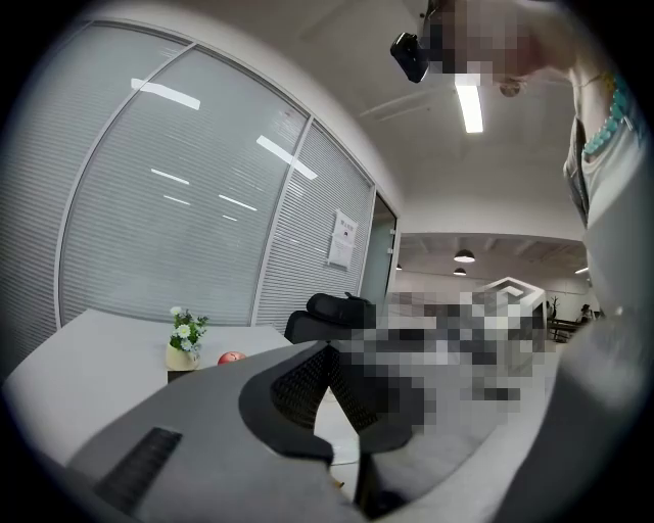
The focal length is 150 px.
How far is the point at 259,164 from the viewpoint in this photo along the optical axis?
81.2 cm

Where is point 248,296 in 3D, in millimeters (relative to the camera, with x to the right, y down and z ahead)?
(-473, 204, 838)

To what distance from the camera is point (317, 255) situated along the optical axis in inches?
47.61

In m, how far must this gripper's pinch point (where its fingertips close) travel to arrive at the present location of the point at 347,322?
0.78

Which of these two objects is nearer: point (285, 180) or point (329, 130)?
point (285, 180)

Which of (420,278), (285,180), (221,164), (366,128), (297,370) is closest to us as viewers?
(297,370)

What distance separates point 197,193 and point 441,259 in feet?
18.52

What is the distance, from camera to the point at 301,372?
0.246 feet

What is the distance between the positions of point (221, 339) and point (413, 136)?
10.908 ft

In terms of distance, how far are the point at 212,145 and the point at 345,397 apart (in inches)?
43.29

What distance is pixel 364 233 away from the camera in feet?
5.51

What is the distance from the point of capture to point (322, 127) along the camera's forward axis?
110.8 cm

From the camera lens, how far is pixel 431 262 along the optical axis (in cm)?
444.3

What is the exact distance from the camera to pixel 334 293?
54.52 inches

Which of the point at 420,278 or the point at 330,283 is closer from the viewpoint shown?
the point at 330,283

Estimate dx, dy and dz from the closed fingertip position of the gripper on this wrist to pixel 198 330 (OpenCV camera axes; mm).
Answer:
(-409, 157, 258)

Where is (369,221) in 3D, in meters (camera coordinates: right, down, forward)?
(0.471, -0.483, 1.743)

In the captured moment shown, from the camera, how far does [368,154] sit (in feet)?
5.43

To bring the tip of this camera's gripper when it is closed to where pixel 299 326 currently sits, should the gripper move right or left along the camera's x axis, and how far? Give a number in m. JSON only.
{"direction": "left", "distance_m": 0.179}

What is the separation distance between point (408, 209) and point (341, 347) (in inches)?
111.57

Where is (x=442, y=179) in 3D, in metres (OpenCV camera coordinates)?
(1.948, -1.425, 2.103)

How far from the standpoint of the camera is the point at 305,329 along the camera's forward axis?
84.4 cm

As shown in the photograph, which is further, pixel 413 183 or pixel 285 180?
pixel 413 183

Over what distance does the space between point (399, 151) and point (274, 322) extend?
126.20 inches

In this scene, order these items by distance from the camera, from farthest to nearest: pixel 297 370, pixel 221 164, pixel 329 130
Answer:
pixel 329 130
pixel 221 164
pixel 297 370

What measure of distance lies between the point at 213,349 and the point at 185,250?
0.48 meters

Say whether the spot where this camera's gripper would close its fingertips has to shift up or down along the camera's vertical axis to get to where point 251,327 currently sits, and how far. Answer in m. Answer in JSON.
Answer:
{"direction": "down", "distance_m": 0.327}
